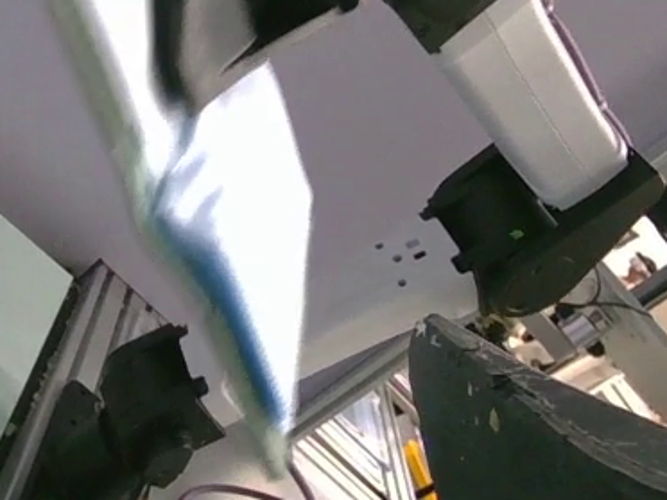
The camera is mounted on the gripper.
What depth does the camera see the point at 653,441 at? Use a full sentence. The point at 653,441 lies at roughly 3.7 inches from the camera.
From the camera, how far is the point at 212,296? Use a full sentence. From where the picture was taken, the point at 212,296 is about 5.9 inches away.
distance from the point at 22,380 to the point at 212,296? Use a full sentence. As the crow flies, the point at 22,380 to the point at 212,296 is 20.3 inches.
Give the 3D distance separating the point at 92,422 and the point at 94,334. Use a full sentence. The actual distance between the point at 92,422 and the point at 94,334 is close to 7.6 inches.
Looking from the camera, how much further away is the point at 94,334 than the point at 92,422? Use a full sentence. How much farther the point at 94,334 is than the point at 92,422 from the camera: 7.1 inches.
Camera distance of the point at 386,226? Use a full sentence. The camera depth at the point at 386,226 is 32.8 inches.
